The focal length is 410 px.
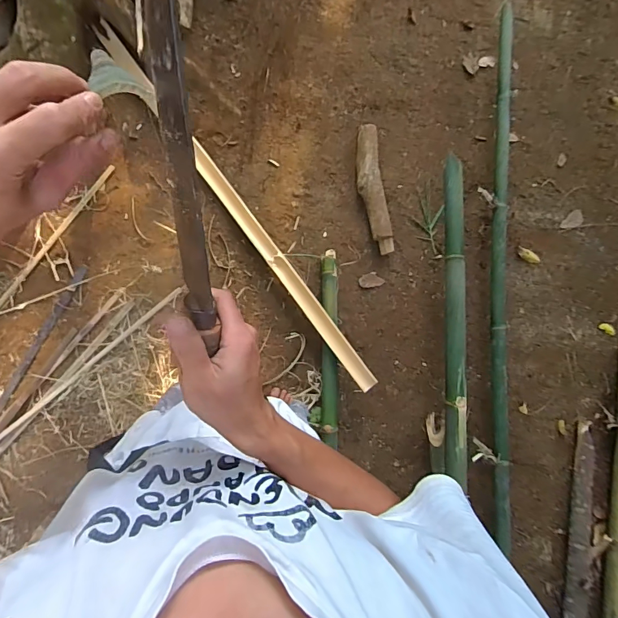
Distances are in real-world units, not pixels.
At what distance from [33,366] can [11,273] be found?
0.351m

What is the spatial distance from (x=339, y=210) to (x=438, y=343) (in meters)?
0.626

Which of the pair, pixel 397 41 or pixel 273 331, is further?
pixel 397 41

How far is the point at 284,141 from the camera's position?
162.2 cm

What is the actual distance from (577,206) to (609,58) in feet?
2.421

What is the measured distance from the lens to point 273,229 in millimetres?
1549

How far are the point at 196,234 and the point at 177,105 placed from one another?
1.749 feet

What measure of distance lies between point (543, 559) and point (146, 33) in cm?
246.0

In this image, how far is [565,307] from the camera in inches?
64.42

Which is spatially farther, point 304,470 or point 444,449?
point 444,449

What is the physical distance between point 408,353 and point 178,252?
941 mm

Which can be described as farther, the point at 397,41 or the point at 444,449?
the point at 397,41

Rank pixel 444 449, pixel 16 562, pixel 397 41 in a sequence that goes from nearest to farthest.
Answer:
pixel 16 562 < pixel 444 449 < pixel 397 41

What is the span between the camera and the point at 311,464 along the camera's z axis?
403mm

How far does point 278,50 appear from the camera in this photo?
1663 millimetres

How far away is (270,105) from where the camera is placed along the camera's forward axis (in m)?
1.641

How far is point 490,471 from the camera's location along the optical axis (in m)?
1.391

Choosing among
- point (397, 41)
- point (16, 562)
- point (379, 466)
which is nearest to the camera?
point (16, 562)

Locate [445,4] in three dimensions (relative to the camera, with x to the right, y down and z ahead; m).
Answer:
(0.575, -1.279, 1.716)

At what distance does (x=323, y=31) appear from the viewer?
165.8 centimetres

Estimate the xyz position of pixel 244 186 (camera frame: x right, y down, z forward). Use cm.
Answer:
(-24.8, -46.8, 156.6)

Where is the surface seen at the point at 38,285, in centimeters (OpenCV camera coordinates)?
(-99.4, -8.6, 150.0)

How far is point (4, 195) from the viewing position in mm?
255
